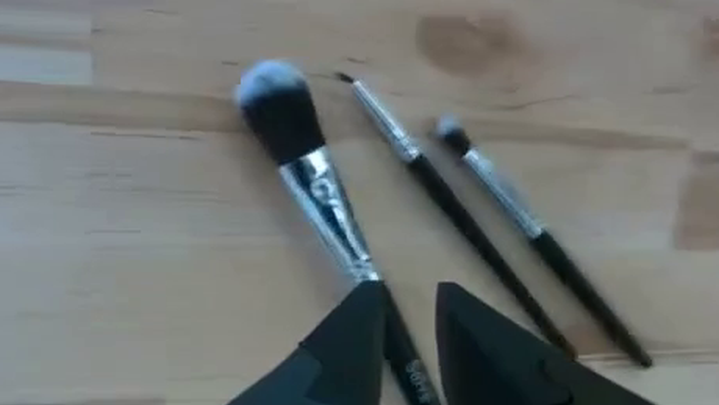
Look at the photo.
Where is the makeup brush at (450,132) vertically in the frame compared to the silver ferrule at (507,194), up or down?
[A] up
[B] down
A
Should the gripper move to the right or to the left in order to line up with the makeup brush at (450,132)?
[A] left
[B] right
B
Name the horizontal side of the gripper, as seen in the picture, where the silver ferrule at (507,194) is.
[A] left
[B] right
B
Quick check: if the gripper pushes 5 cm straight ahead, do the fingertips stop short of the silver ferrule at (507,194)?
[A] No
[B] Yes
B
